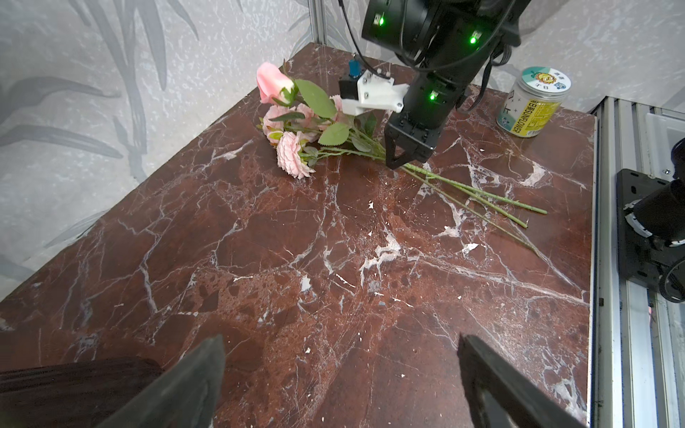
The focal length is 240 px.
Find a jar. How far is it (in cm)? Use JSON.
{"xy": [530, 107], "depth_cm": 42.3}
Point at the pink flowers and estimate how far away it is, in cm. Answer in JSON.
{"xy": [295, 161], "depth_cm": 39.4}
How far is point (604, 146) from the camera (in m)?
0.452
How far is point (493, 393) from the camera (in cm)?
7.4
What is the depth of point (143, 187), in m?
0.439
